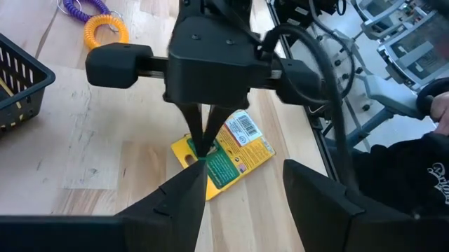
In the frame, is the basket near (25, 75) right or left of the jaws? left
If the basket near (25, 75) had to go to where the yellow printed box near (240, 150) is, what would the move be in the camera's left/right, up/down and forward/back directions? right by 177 mm, down by 69 mm, forward by 94 mm
